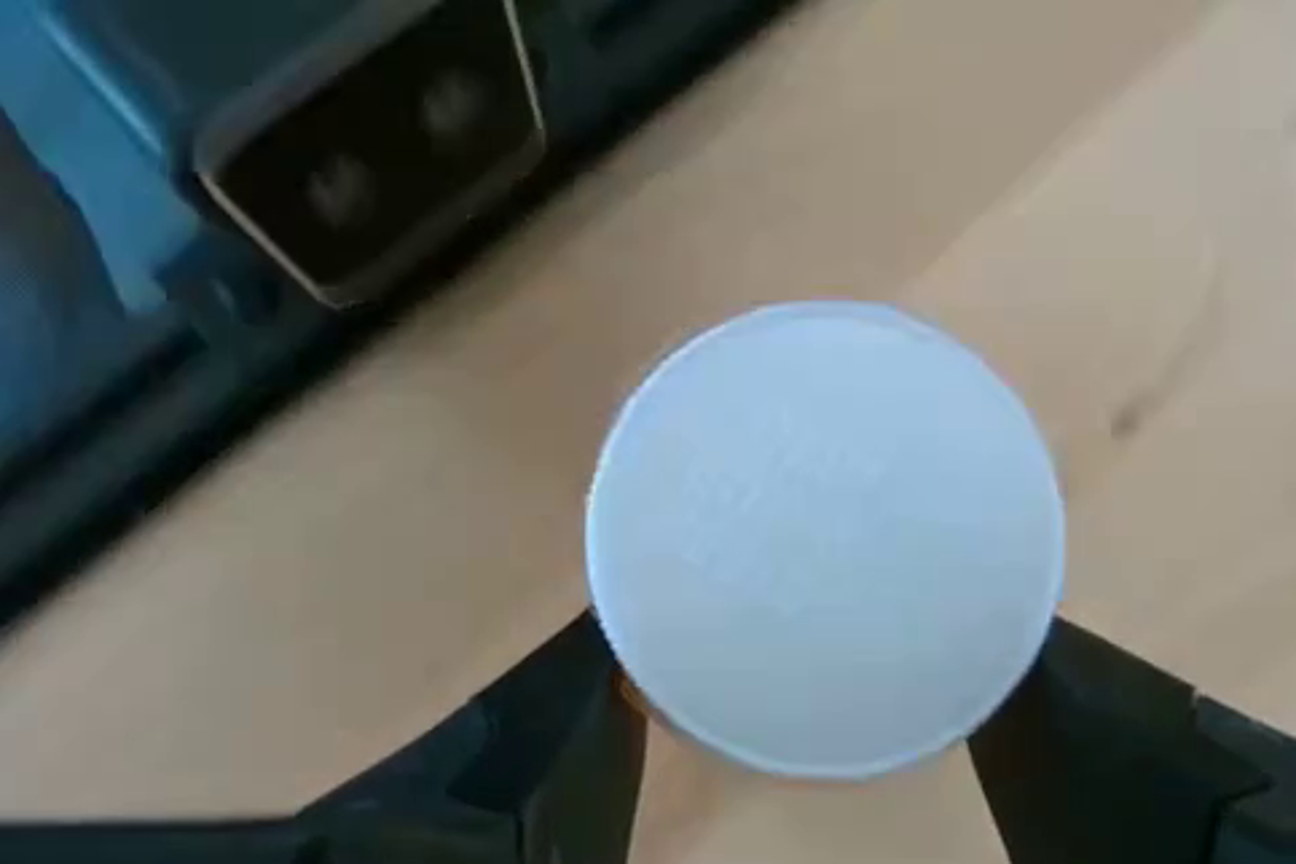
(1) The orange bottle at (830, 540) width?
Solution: Roughly 4.4cm.
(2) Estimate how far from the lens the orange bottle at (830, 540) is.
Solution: The camera is 8.1cm from the orange bottle at (830, 540).
